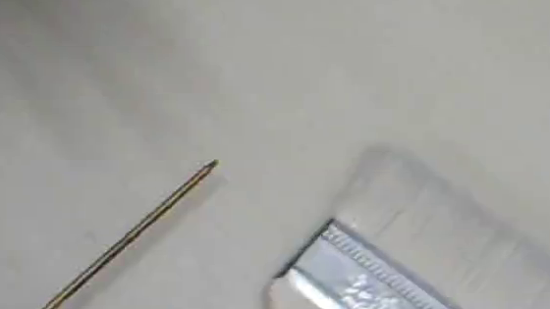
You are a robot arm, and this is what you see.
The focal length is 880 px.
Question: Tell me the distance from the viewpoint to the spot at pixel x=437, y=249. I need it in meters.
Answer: ~0.289 meters

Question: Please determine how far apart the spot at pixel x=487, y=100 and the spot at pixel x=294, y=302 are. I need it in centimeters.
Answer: ~10.5 centimeters

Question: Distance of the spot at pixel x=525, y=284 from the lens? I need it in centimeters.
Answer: ~28.1 centimeters

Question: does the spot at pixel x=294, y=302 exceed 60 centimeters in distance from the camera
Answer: Nope

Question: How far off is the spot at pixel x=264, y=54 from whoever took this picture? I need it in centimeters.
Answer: ~33.2 centimeters

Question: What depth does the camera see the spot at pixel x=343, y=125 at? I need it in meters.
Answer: ~0.316 meters

